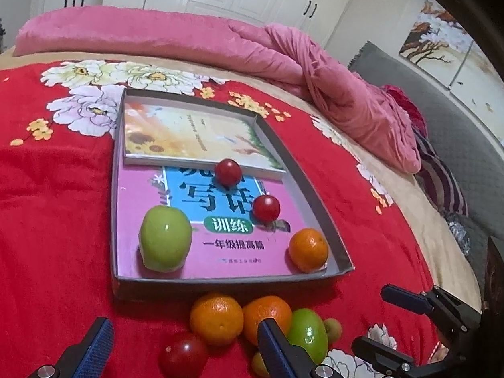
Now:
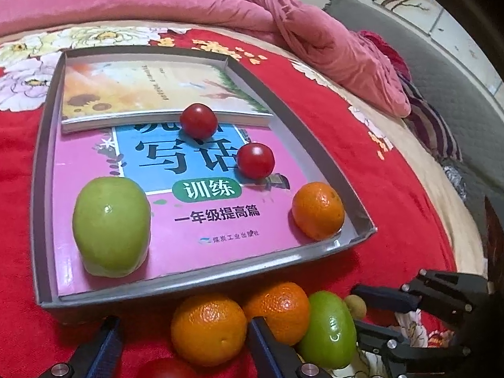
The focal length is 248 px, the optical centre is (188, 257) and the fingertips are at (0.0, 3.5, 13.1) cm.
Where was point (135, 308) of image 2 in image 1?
[168, 295]
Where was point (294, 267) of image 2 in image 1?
[282, 284]
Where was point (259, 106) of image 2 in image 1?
[276, 163]
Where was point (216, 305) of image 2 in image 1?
[223, 301]
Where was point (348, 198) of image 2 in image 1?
[335, 243]
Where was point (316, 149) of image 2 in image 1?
[316, 203]
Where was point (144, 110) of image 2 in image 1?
[188, 157]
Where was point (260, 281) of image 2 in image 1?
[257, 292]
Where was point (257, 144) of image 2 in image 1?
[269, 195]
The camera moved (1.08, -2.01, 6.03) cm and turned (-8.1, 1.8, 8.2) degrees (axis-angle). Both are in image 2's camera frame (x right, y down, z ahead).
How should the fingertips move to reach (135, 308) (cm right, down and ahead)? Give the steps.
Same point in image 1: (168, 295)
Lens distortion: small
Without the rotation = (168, 295) rotated by (8.1, -1.8, -8.2) degrees = (164, 263)
Disparity in y = 263 - 308 = -45 px
Pixels from centre = 263 - 257 = 6 px
Depth = (focal length * move down - pixels from centre * move ahead) / disparity = (248 * (-2.01) - 6 * 6.03) / (-45) = (-498.48 - 36.18) / (-45) = -534.66 / (-45) = 11.9 cm
Right of the camera = (x - centre x) * depth / focal length = (135 - 188) * 11.9 / 248 = -2.5 cm
Down from the camera = (y - centre y) * depth / focal length = (308 - 257) * 11.9 / 248 = 2.4 cm
From the fingertips = (right, down, depth) - fingertips = (-2.5, 2.4, 11.9) - (0.0, 3.5, 13.1) = (-2.5, -1.1, -1.2) cm
Between the fingers? maybe
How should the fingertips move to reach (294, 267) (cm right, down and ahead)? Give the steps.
Same point in image 1: (282, 284)
Lens distortion: small
Without the rotation = (282, 284) rotated by (8.1, -1.8, -8.2) degrees = (273, 236)
Disparity in y = 236 - 267 = -31 px
Pixels from centre = 236 - 257 = -21 px
Depth = (focal length * move down - pixels from centre * move ahead) / disparity = (248 * (-2.01) - (-21) * 6.03) / (-31) = (-498.48 - (-126.63)) / (-31) = -371.85 / (-31) = 12.0 cm
Right of the camera ~ 5.5 cm
Down from the camera ~ 0.6 cm
From the fingertips = (right, down, depth) - fingertips = (5.5, 0.6, 12.0) - (0.0, 3.5, 13.1) = (5.5, -2.9, -1.1) cm
Between the fingers? no
